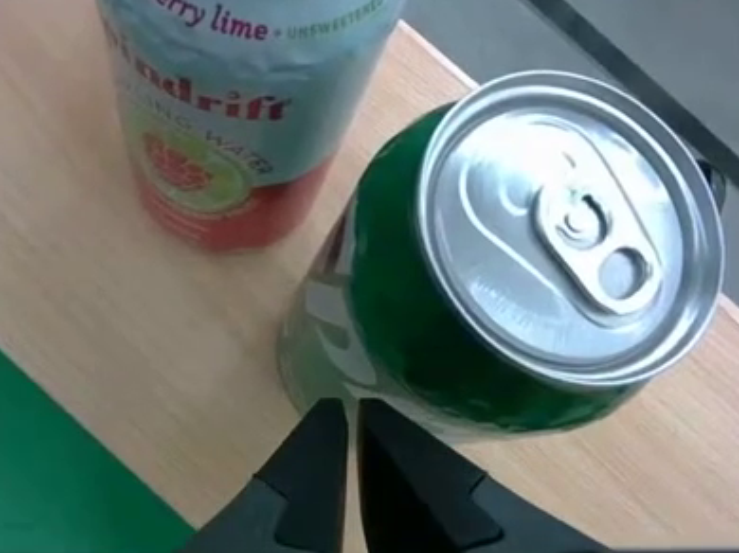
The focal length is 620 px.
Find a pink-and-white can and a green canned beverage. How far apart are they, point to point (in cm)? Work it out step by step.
Pink-and-white can: pixel (252, 103), depth ≈ 12.3 cm
Green canned beverage: pixel (535, 237), depth ≈ 10.3 cm
Gap across the image ≈ 5.7 cm
Depth gap = 12.3 − 10.3 = 2.0 cm
Straight-line distance = √(gap across the image² + depth gap²) = √(5.7² + 2.0²) = 6.0 cm
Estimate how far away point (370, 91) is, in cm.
24.1
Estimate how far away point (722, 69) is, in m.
1.443
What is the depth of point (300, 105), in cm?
12.6
